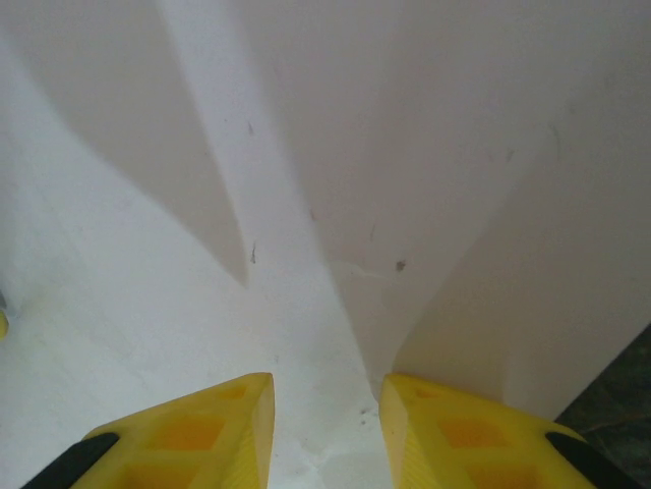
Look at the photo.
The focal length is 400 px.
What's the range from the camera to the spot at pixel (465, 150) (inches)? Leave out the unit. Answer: 2.6
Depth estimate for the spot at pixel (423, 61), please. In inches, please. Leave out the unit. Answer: 2.6
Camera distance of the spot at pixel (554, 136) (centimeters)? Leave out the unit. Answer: 6.0
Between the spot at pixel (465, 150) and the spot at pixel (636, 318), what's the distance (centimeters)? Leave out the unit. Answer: 3.8
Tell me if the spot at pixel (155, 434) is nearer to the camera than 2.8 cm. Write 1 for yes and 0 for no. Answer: 0
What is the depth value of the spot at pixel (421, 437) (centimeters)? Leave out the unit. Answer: 6.3
